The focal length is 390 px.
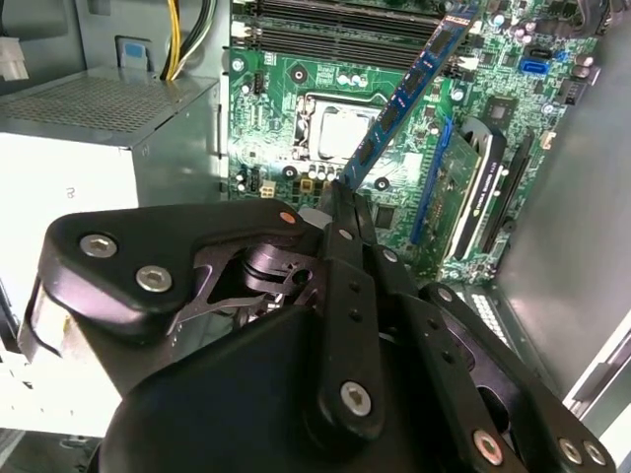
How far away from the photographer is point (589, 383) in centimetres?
20.7

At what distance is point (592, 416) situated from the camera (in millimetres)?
215

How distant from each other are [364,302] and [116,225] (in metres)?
0.06

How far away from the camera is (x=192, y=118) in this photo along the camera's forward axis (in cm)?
23.7

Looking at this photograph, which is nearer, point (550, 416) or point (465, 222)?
point (550, 416)

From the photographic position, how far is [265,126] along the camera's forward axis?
0.969 feet

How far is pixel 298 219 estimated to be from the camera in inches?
4.79

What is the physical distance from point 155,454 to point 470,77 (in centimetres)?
27.2

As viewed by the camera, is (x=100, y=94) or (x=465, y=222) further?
(x=465, y=222)

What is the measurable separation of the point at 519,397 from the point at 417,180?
240 millimetres

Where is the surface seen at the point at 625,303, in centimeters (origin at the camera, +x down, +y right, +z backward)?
(3.9, 17.5, -21.7)

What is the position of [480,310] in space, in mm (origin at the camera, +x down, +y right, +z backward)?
(66, 143, -335)

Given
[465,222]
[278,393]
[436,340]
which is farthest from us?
[465,222]

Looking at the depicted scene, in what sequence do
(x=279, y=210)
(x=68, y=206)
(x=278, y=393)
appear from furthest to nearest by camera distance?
1. (x=68, y=206)
2. (x=279, y=210)
3. (x=278, y=393)

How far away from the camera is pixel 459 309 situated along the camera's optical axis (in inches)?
4.56

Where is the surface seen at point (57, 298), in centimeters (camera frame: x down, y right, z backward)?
(1.2, -4.6, -7.0)

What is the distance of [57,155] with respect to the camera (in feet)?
0.53

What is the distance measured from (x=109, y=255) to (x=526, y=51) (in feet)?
0.95

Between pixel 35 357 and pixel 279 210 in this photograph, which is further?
pixel 279 210

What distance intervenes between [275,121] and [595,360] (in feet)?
0.81

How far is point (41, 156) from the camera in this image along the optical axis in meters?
0.16

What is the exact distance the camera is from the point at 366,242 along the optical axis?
0.13 metres

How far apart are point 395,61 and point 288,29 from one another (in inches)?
2.98
